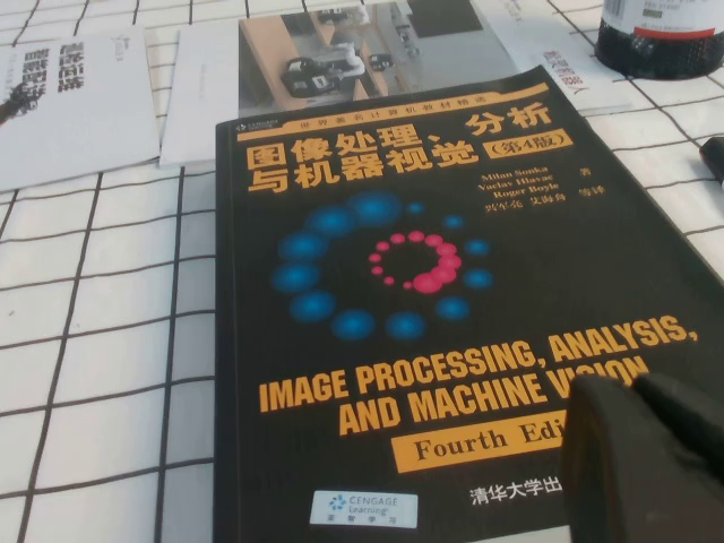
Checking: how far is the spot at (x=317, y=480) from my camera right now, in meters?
About 0.210 m from the camera.
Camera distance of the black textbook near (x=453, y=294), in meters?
The depth is 0.265 m.
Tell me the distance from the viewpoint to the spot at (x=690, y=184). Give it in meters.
Its depth is about 0.357 m.
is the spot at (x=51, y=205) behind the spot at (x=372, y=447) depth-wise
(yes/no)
Yes.
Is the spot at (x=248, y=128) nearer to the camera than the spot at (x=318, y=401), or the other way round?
The spot at (x=318, y=401) is the nearer one.
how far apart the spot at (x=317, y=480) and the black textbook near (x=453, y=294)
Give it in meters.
approx 0.092 m
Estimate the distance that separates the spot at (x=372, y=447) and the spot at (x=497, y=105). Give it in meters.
Looks like 0.221 m.
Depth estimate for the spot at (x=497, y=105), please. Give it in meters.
0.368 m, roughly.
